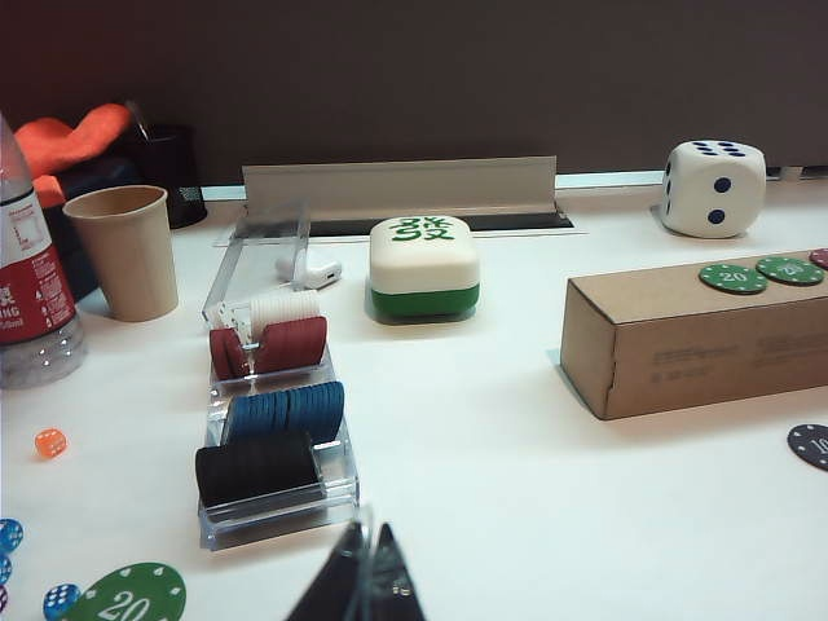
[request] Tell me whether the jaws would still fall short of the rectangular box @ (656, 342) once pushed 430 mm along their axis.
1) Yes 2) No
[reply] 2
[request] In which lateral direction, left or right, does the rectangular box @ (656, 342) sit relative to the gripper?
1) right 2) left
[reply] 1
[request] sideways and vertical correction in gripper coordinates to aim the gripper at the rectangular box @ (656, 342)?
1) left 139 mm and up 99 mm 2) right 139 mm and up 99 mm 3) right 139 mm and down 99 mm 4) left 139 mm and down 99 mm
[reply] 3
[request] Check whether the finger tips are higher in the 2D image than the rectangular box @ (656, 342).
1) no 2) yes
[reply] 1
